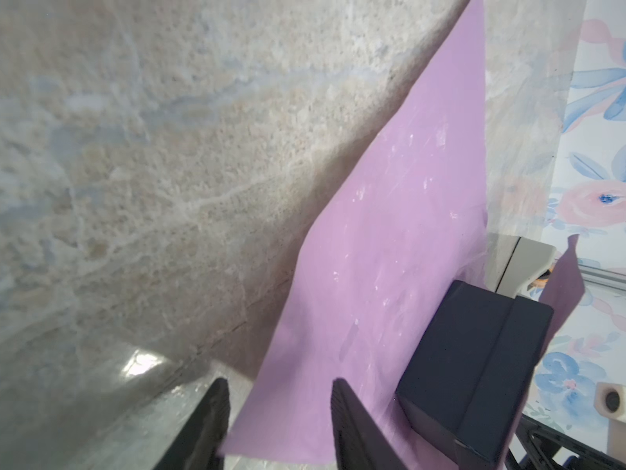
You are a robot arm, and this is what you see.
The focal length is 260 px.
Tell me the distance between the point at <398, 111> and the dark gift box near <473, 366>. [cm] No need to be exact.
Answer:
21
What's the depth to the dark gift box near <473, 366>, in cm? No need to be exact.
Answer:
24
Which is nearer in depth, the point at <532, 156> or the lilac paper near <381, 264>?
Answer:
lilac paper near <381, 264>
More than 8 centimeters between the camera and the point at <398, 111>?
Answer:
Yes.
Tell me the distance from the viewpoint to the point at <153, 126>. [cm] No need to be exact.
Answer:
7
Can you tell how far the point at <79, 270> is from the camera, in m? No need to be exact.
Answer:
0.06
